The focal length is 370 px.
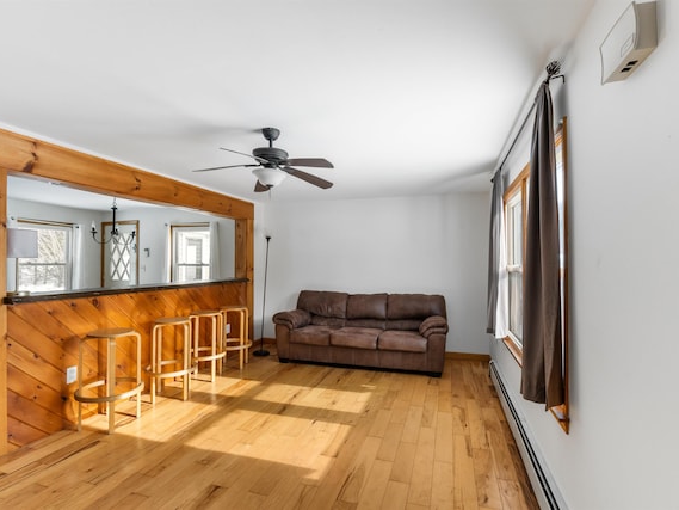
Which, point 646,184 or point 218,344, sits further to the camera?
point 218,344

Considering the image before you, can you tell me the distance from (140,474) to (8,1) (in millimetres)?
2538

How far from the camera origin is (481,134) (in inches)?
109

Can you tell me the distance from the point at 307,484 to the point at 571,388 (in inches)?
62.9

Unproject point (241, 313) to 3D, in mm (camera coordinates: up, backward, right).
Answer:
(-757, -4762, -1261)

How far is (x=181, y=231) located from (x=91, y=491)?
4.89 meters

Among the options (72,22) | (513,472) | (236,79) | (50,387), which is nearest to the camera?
(72,22)

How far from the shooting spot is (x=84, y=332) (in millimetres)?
3245

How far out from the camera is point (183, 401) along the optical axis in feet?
11.7

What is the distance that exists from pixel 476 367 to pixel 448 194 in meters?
2.38

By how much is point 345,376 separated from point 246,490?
2252 mm

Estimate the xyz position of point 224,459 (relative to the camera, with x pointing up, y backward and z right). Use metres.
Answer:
(-1.41, -2.55, -0.79)

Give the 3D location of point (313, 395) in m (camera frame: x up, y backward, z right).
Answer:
(-1.44, -3.75, -0.27)

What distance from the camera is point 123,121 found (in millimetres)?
2520

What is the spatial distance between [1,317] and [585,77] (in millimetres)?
3719

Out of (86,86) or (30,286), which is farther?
(30,286)

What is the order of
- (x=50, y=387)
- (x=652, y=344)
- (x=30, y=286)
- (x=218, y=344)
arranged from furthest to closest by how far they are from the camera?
(x=30, y=286), (x=218, y=344), (x=50, y=387), (x=652, y=344)

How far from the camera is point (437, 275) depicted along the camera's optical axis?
5.24 m

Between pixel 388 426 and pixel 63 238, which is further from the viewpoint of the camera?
pixel 63 238

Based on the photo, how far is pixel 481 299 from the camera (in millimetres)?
5054

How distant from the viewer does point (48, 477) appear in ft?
7.67

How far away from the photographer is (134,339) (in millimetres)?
3758

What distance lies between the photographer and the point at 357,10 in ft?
4.61
